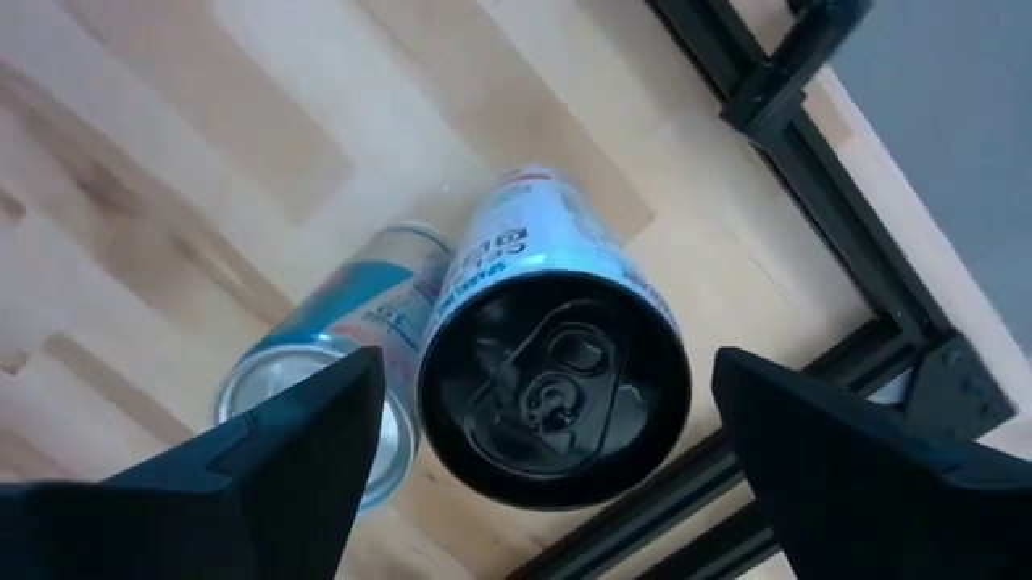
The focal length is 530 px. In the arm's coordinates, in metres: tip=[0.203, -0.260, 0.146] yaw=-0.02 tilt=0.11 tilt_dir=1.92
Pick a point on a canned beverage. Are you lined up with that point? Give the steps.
Canned beverage: pixel (557, 381)
Where the gripper would land: (564, 376)
Offset right in the picture ≈ -0.002 m
Offset up in the picture ≈ 0.000 m
Picture right, in the arm's axes = (cos(yaw), sin(yaw)) = (cos(-0.02), sin(-0.02)) = (1.000, -0.020)
Picture up, in the arm's axes = (-sin(yaw), cos(yaw)) = (0.020, 1.000)
Move = offset right * picture right + offset up * picture up = -0.002 * (1.000, -0.020) + 0.000 * (0.020, 1.000) = (-0.002, 0.000) m
Target = tip + move = (0.203, -0.260) + (-0.002, 0.000) = (0.201, -0.260) m
Length of the move = sqrt((-0.002)^2 + 0.000^2) = 0.002 m
Lined up (within 0.02 m)? 0.002 < 0.02, so yes
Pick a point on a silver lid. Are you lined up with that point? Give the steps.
Silver lid: pixel (278, 368)
Where the gripper would land: (564, 376)
Offset right in the picture ≈ -0.071 m
Offset up in the picture ≈ -0.008 m
Picture right, in the arm's axes = (cos(yaw), sin(yaw)) = (cos(-0.02), sin(-0.02)) = (1.000, -0.020)
Picture up, in the arm's axes = (-sin(yaw), cos(yaw)) = (0.020, 1.000)
Move = offset right * picture right + offset up * picture up = -0.071 * (1.000, -0.020) + (-0.008) * (0.020, 1.000) = (-0.071, -0.007) m
Target = tip + move = (0.203, -0.260) + (-0.071, -0.007) = (0.132, -0.267) m
Length of the move = sqrt((-0.071)^2 + (-0.007)^2) = 0.071 m
Lined up (within 0.02 m)? 0.071 >= 0.02, so no
